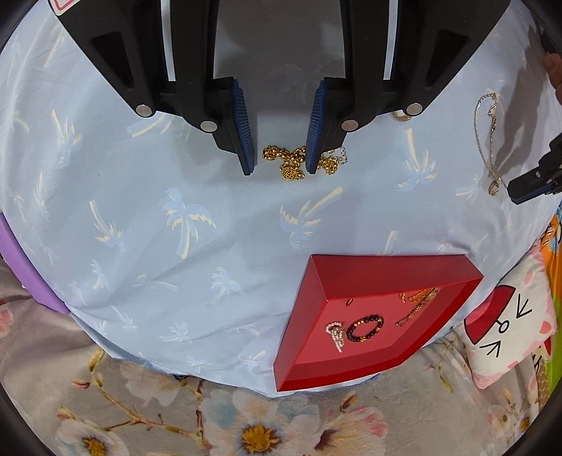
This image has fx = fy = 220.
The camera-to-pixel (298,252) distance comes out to 7.1 inches.
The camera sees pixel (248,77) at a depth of 3.8 inches.
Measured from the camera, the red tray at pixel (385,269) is 6.9 inches away.
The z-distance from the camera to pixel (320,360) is 12.0 inches.
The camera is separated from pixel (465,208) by 6.6 inches.
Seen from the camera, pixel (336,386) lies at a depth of 13.1 inches.
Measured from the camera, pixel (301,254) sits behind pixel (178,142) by 2.6 inches.
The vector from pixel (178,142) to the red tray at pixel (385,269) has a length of 7.5 inches.
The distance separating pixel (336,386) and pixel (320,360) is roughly 4.5 inches.
